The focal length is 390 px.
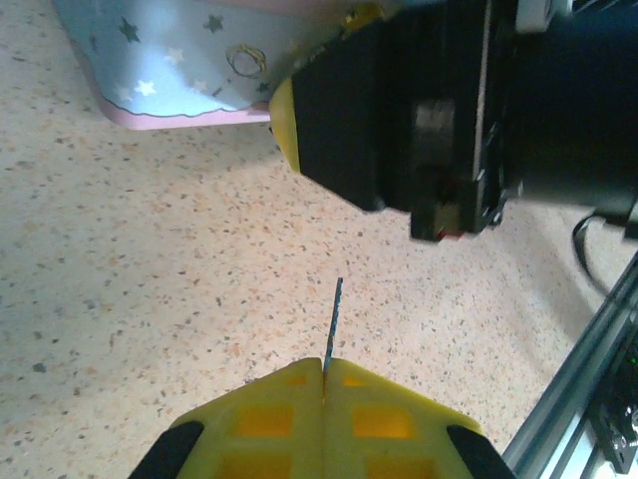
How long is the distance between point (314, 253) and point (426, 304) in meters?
0.100

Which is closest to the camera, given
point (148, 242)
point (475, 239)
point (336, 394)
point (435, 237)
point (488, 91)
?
point (336, 394)

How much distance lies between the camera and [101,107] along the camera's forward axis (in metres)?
0.160

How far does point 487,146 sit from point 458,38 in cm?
3.0

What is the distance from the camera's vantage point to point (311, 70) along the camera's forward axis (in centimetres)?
13.5

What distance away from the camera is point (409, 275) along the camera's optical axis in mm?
273

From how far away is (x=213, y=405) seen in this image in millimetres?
70

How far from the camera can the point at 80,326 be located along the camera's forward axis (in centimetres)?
15.4

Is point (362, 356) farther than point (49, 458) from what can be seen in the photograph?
Yes

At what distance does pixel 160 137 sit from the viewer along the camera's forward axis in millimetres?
192

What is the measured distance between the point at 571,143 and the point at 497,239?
0.269 meters

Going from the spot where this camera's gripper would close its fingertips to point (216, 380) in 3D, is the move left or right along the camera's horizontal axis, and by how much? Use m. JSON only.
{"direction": "left", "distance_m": 0.048}

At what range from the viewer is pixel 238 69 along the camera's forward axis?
158mm

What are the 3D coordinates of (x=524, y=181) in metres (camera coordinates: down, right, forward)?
(-0.018, 0.065, 0.120)

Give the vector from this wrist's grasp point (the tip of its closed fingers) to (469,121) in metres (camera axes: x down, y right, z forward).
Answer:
(-0.066, 0.039, 0.012)

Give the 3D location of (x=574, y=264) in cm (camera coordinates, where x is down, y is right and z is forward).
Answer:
(2.9, 29.6, 44.2)

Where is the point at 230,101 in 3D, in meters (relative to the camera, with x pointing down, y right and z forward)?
(-0.060, -0.037, 0.170)

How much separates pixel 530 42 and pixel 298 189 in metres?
0.147

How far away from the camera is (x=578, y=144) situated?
106 mm

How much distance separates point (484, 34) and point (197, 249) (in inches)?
5.79

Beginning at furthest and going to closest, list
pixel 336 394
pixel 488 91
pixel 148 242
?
pixel 148 242, pixel 488 91, pixel 336 394

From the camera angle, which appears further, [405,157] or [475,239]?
[475,239]

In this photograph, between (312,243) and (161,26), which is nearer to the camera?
(161,26)

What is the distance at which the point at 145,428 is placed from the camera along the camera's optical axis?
0.519 feet

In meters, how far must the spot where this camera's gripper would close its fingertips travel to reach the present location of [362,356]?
0.146

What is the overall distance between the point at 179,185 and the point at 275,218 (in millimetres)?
54

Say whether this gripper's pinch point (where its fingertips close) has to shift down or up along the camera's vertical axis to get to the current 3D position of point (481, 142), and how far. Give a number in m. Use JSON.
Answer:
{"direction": "up", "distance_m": 0.061}
